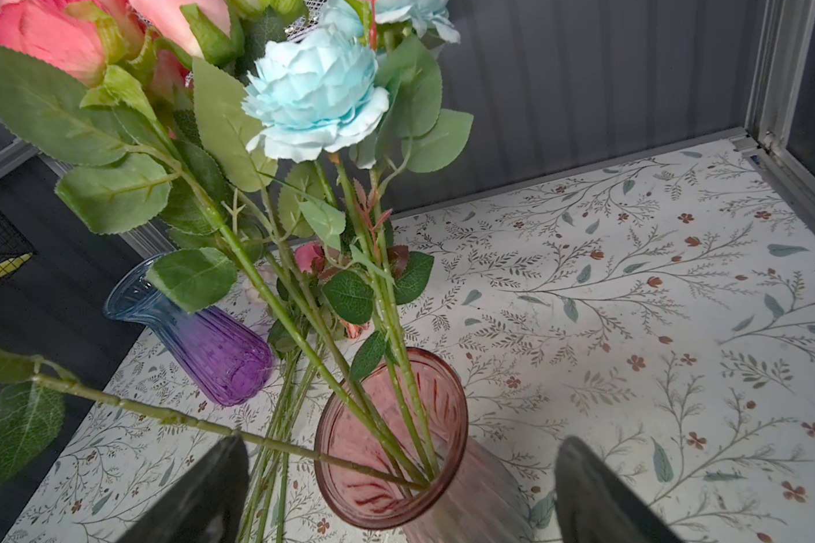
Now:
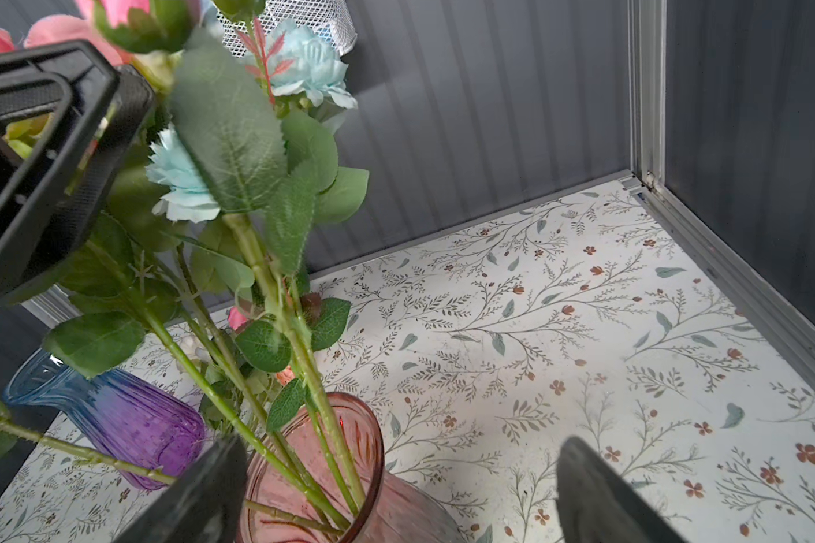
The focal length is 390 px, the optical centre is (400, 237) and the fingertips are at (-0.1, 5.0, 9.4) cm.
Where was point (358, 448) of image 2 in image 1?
[434, 405]
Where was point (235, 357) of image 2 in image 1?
[316, 302]
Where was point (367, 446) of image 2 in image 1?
[446, 405]
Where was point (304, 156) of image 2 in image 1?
[407, 95]
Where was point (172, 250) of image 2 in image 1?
[263, 189]
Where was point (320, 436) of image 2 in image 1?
[396, 388]
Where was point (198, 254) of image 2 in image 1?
[288, 195]
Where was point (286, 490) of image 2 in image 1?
[361, 434]
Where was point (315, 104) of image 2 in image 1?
[419, 35]
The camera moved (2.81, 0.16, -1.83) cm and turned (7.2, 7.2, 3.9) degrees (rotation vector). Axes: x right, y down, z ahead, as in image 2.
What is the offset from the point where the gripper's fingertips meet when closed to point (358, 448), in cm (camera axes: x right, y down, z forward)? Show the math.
Same point in image 1: (434, 405)
Lens distortion: small
With the camera's turn undone = (434, 405) rotated by (-7.2, -7.2, -3.9) degrees = (399, 464)
Shift in x = 399 - 358 = 41 px
Pixels from centre = 399 - 400 = -1 px
Depth = (focal length * move right - pixels from centre * move ahead) / shift = (390 * 2.81 - (-1) * (-1.83)) / 41 = (1095.9 - 1.83) / 41 = 1094.07 / 41 = 26.7 cm
Right of the camera ~ -2.9 cm
Down from the camera ~ 13.6 cm
Offset = (right, down, depth) - fingertips = (-2.9, 13.6, 26.7) - (-0.1, 5.0, 9.4) = (-2.8, 8.6, 17.3) cm
Would closing now pinch that exact spot? no
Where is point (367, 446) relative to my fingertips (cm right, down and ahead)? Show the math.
Same point in image 1: (446, 405)
Lens distortion: small
With the camera's turn undone = (446, 405) rotated by (-7.2, -7.2, -3.9) degrees = (412, 463)
Shift in x = 412 - 367 = 45 px
Pixels from centre = 412 - 400 = 12 px
Depth = (focal length * move right - pixels from centre * move ahead) / shift = (390 * 2.81 - 12 * (-1.83)) / 45 = (1095.9 - (-21.96)) / 45 = 1117.86 / 45 = 24.8 cm
Right of the camera ~ -2.1 cm
Down from the camera ~ 12.4 cm
Offset = (right, down, depth) - fingertips = (-2.1, 12.4, 24.8) - (-0.1, 5.0, 9.4) = (-2.0, 7.4, 15.4) cm
Would closing now pinch that exact spot? no
